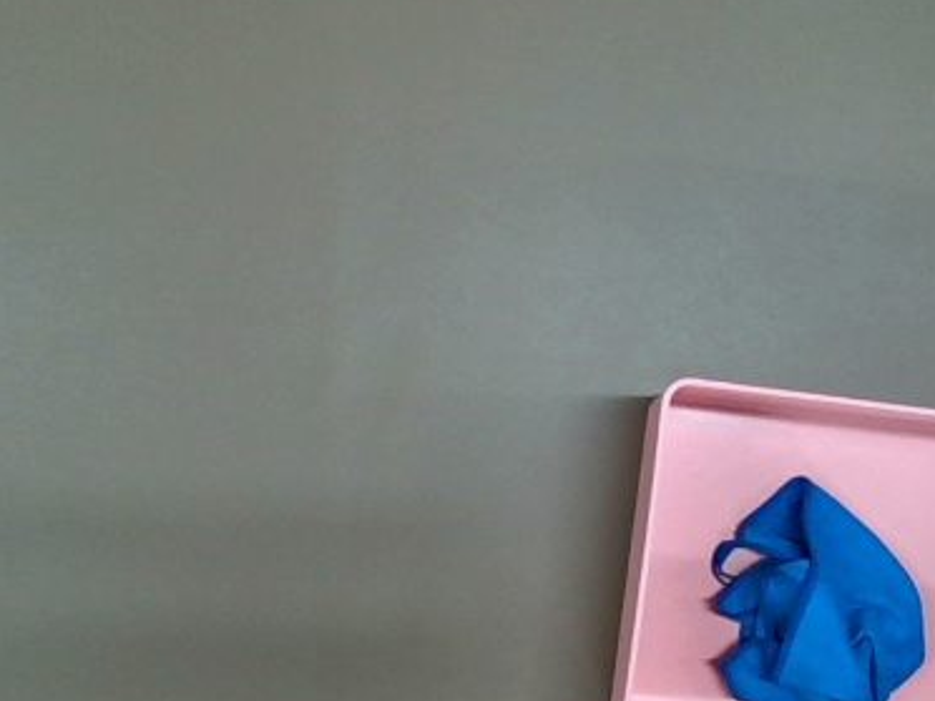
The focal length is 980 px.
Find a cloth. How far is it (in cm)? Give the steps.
Location: (828, 611)
Edge pixels: (727, 682), (887, 552)
Size in pixels = sqrt((887 - 727)**2 + (682 - 552)**2) = 206 px
Real size ~ 13.2 cm
Distance = focal length * real size / size in pixels = 980 * 13.2 / 206 = 62.8 cm
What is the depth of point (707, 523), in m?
0.64
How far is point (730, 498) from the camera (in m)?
0.64
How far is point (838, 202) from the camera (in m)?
0.62
